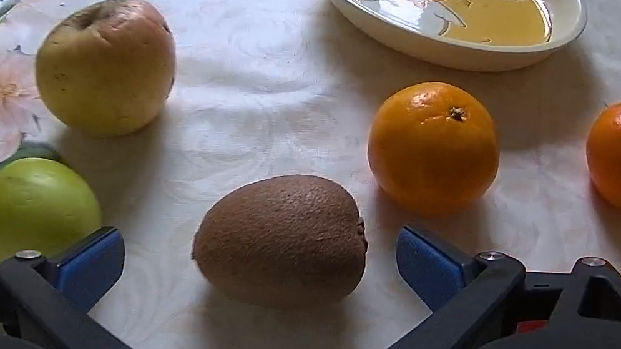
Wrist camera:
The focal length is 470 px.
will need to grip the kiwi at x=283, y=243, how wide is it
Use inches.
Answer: approx. 2.4 inches
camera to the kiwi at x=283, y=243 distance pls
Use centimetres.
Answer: approx. 14.8 centimetres
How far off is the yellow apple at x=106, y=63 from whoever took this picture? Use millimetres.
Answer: approx. 189 millimetres
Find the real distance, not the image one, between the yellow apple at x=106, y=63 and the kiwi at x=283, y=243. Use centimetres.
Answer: approx. 10.6 centimetres
